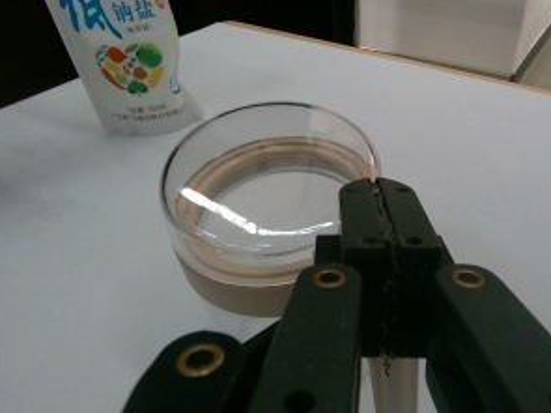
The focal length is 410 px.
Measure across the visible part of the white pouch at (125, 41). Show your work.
Actual span: about 8.9 cm
Edge pixels: (71, 55), (176, 29)
Span in the image = sqrt((176 - 71)^2 + (55 - 29)^2) = 108 px
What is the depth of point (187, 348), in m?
0.057
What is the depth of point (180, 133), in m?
0.369
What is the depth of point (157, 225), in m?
0.281
